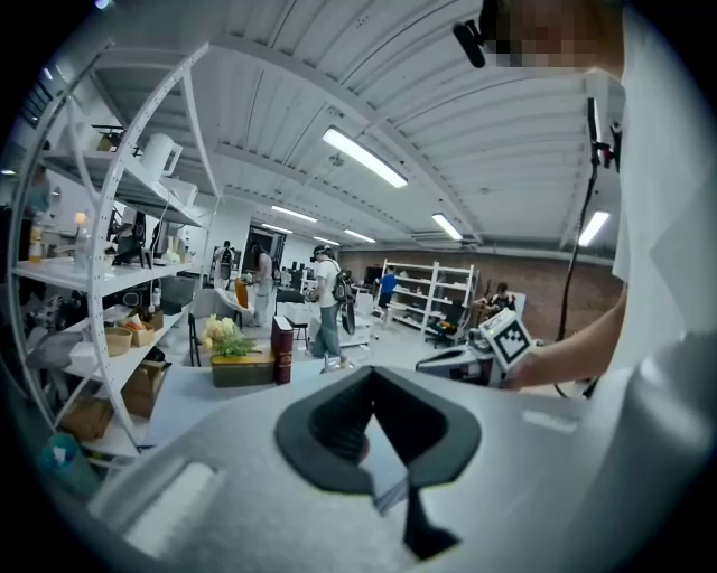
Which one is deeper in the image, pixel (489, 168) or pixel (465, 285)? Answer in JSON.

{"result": "pixel (465, 285)"}

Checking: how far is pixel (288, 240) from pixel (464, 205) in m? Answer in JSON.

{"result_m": 4.29}

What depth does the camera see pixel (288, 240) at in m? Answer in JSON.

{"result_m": 4.33}

